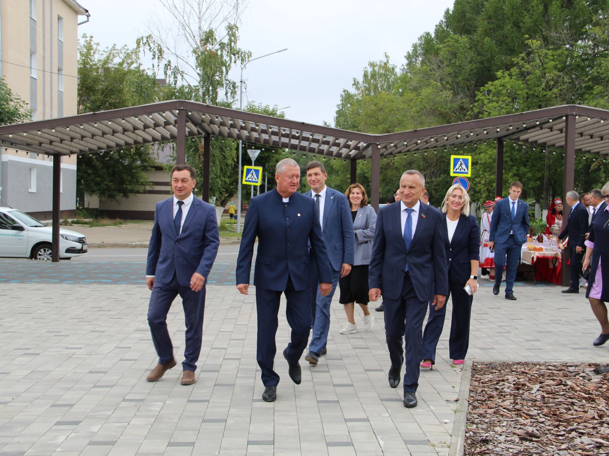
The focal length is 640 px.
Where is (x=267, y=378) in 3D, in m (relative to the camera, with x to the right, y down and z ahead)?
(-0.30, 1.24, 5.25)

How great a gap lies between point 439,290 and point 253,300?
5.83 meters

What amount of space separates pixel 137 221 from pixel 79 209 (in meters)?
3.83

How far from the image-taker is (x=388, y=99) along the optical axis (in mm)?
48985

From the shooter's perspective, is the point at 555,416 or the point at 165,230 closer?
the point at 555,416

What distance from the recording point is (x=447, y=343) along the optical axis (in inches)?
303

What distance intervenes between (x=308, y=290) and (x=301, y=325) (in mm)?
296

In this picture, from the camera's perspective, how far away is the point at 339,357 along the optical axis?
680cm

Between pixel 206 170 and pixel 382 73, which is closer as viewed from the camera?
pixel 206 170

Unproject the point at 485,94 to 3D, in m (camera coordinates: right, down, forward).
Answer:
(8.91, -6.57, 31.22)

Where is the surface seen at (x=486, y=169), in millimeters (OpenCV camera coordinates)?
(8290, -2691, 28945)

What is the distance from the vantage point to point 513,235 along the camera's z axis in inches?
439

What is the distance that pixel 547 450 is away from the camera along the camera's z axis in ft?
13.6

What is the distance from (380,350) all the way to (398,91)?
43.7 m

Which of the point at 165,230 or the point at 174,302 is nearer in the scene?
the point at 165,230

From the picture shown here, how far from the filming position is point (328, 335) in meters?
8.13

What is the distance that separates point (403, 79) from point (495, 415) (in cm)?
4171

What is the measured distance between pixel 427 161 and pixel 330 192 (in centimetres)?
3562

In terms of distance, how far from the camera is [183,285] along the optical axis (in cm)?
559

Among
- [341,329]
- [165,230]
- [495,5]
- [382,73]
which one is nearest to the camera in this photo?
[165,230]

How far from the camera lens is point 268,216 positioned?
522 cm

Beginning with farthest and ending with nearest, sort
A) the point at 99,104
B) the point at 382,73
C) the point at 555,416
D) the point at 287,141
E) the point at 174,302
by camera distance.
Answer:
the point at 382,73, the point at 99,104, the point at 287,141, the point at 174,302, the point at 555,416

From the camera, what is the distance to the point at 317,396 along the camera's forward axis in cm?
535
